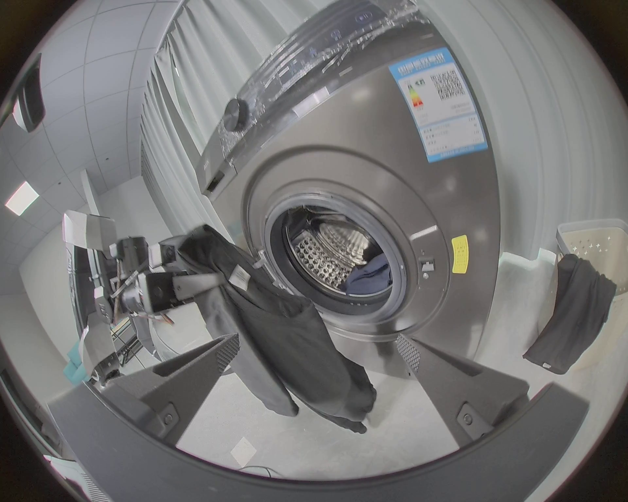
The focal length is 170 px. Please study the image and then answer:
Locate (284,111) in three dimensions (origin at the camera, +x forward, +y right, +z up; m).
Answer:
(0.189, -0.041, 0.189)

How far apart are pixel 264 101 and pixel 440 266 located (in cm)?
34.1

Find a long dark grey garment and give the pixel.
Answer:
(282, 340)

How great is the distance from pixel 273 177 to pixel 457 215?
285 millimetres

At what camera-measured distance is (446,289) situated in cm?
21.5

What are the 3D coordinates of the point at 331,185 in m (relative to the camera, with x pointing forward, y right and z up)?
(0.235, 0.025, 0.094)

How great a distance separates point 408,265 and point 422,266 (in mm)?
20

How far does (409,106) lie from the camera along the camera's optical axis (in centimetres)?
12.1

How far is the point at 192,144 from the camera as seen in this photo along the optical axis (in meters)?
1.142

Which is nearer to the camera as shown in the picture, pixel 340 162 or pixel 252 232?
pixel 340 162

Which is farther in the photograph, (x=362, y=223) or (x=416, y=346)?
(x=362, y=223)

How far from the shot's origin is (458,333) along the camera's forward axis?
0.774ft

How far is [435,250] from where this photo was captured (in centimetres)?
19.8

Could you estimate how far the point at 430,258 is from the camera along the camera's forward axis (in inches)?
8.20

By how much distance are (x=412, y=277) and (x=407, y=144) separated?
0.615 feet

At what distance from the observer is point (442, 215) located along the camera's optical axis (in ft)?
0.558

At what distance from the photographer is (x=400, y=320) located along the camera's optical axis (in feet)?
0.998

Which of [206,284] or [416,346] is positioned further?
[206,284]
